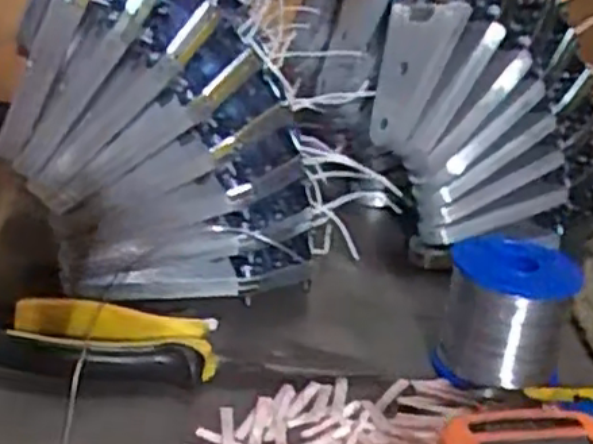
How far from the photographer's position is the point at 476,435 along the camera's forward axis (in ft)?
0.985

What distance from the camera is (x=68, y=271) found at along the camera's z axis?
462 mm

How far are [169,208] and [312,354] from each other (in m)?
0.108

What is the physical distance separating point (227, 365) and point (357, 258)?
0.148m

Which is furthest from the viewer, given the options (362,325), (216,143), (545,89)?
(545,89)

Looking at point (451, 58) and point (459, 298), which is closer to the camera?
point (459, 298)

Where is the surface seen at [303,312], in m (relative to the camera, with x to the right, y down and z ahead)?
(0.004, 0.053, 0.491)

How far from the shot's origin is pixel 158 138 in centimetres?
43.7

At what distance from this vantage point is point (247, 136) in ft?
1.447

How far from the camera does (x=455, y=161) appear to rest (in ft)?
1.734

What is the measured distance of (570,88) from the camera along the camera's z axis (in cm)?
54.2

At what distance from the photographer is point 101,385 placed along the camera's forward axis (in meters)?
0.393

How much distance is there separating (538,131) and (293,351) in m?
0.224

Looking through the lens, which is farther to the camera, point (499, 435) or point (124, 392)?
point (124, 392)

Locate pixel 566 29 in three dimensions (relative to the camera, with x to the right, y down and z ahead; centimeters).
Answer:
(17.1, -12.2, 53.1)

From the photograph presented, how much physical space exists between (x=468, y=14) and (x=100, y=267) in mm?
263

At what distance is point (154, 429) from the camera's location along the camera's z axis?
380 mm

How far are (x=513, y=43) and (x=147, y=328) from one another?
279mm

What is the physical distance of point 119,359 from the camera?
39.9 centimetres

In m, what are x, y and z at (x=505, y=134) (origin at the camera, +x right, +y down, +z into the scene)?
(0.132, -0.055, 0.528)

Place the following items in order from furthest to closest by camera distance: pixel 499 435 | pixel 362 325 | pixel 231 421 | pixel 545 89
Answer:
pixel 545 89
pixel 362 325
pixel 231 421
pixel 499 435

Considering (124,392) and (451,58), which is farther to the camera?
(451,58)

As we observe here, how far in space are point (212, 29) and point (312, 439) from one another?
0.661 ft
